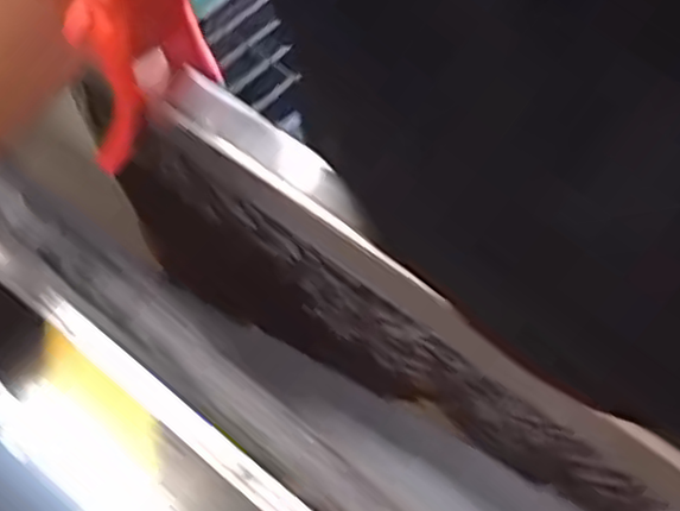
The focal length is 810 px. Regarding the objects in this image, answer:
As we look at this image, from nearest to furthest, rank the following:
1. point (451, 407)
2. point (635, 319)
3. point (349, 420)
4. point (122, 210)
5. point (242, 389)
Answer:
point (635, 319), point (242, 389), point (451, 407), point (349, 420), point (122, 210)

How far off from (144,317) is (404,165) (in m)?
0.18

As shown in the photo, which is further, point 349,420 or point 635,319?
point 349,420

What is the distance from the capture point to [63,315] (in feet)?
1.40

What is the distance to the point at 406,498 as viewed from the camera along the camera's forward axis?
585 millimetres

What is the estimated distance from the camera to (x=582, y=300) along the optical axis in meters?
0.33

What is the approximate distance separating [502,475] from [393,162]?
32.0cm

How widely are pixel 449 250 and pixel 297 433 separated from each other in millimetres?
134

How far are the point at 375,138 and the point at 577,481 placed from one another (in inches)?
8.96

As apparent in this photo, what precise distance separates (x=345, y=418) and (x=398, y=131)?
0.32 metres

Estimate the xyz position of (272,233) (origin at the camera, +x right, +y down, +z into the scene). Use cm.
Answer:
(-4.0, -1.3, 46.9)

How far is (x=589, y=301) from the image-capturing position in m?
0.33

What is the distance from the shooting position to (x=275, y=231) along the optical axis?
462 millimetres

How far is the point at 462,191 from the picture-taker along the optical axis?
0.34 meters

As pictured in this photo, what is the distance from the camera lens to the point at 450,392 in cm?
47.3

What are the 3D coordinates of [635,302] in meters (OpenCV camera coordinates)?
(0.113, 0.018, 0.320)

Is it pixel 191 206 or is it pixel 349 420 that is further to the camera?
pixel 349 420

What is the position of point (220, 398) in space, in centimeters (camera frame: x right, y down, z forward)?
(-6.3, 7.5, 42.5)

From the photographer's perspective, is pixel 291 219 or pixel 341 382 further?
pixel 341 382

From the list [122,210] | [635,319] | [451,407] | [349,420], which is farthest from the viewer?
[122,210]

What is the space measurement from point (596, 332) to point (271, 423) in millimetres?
174

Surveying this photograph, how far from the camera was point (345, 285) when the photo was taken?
458 millimetres

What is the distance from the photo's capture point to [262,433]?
1.361ft
